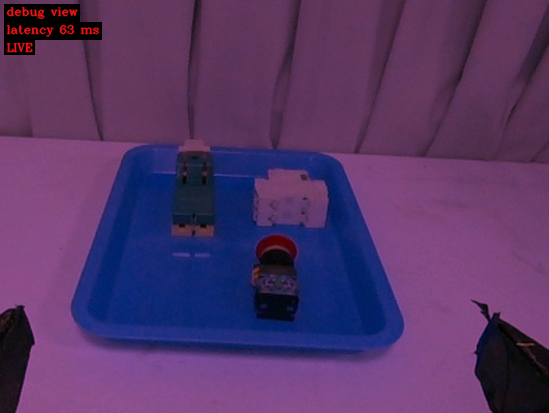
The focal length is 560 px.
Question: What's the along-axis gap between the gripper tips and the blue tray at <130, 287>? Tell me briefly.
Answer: Something like 31.3 cm.

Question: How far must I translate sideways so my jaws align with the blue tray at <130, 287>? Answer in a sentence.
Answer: My estimate is 6.8 cm to the left.

